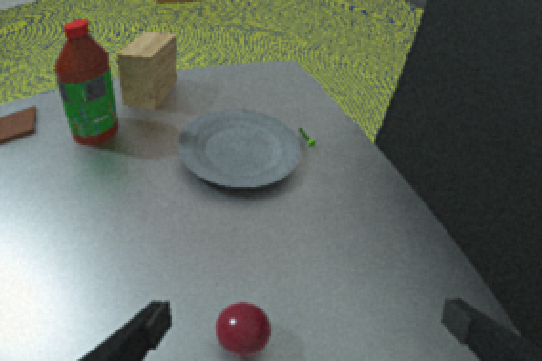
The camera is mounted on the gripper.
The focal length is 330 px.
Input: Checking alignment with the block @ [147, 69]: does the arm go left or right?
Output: The block @ [147, 69]? left.
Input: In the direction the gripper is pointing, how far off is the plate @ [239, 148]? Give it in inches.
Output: Around 11.8 inches forward.
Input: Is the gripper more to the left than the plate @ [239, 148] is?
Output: nope
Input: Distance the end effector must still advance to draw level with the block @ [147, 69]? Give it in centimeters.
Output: Roughly 30.1 centimeters.
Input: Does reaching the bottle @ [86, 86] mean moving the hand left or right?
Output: From what I can see, left.
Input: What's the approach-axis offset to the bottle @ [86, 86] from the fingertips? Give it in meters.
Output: Looks like 0.219 meters.
